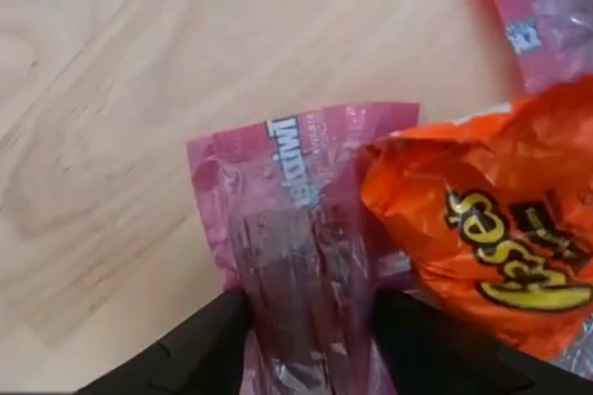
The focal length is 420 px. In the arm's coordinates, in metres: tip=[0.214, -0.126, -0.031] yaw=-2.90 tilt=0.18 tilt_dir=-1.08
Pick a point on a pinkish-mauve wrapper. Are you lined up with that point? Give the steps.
Pinkish-mauve wrapper: pixel (301, 220)
Where the gripper would land: (310, 310)
Offset right in the picture: about -0.003 m
Offset up in the picture: about 0.026 m
Picture right, in the arm's axes = (cos(yaw), sin(yaw)) = (cos(-2.90), sin(-2.90)) = (-0.971, -0.239)
Picture up, in the arm's axes = (-sin(yaw), cos(yaw)) = (0.239, -0.971)
Move = offset right * picture right + offset up * picture up = -0.003 * (-0.971, -0.239) + 0.026 * (0.239, -0.971) = (0.009, -0.025) m
Goal = tip + move = (0.214, -0.126) + (0.009, -0.025) = (0.223, -0.151) m
Distance to move = sqrt(0.009^2 + (-0.025)^2) = 0.027 m
Lined up (within 0.02 m)? 0.027 >= 0.02, so no
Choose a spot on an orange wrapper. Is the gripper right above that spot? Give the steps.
Orange wrapper: pixel (514, 232)
Where the gripper would land: (310, 310)
Offset right in the picture: about 0.035 m
Offset up in the picture: about 0.025 m
Picture right, in the arm's axes = (cos(yaw), sin(yaw)) = (cos(-2.90), sin(-2.90)) = (-0.971, -0.239)
Picture up, in the arm's axes = (-sin(yaw), cos(yaw)) = (0.239, -0.971)
Move = offset right * picture right + offset up * picture up = 0.035 * (-0.971, -0.239) + 0.025 * (0.239, -0.971) = (-0.028, -0.033) m
Goal = tip + move = (0.214, -0.126) + (-0.028, -0.033) = (0.186, -0.159) m
Distance to move = sqrt((-0.028)^2 + (-0.033)^2) = 0.043 m
Lined up (within 0.02 m)? 0.043 >= 0.02, so no
